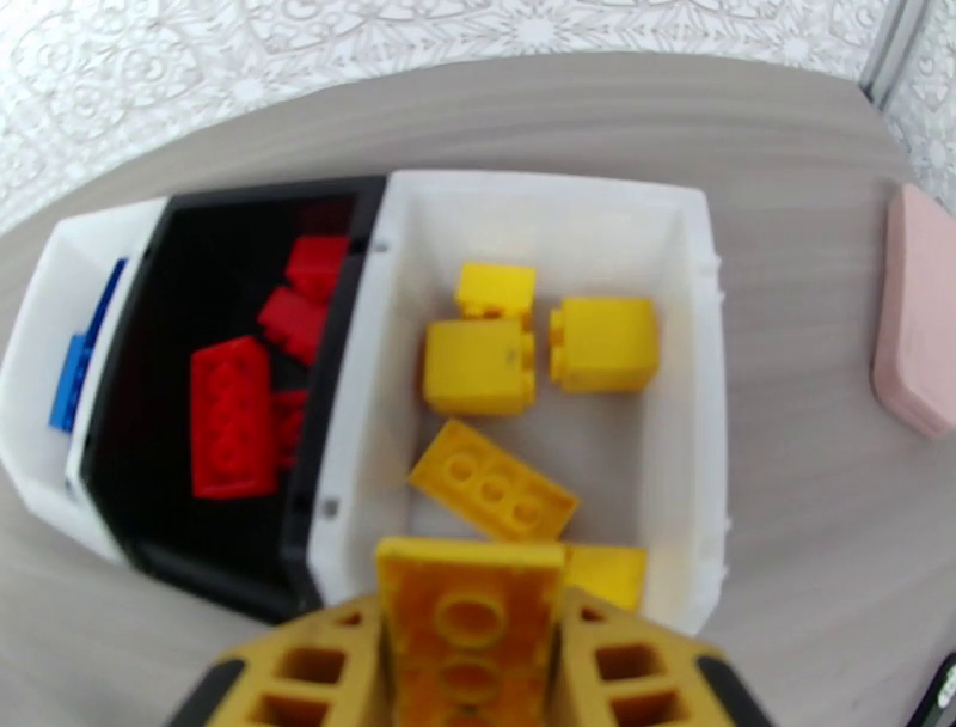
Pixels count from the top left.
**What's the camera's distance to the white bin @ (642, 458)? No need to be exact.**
Somewhere near 8 in.

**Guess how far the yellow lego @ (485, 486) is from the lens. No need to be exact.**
The camera is 8 in from the yellow lego @ (485, 486).

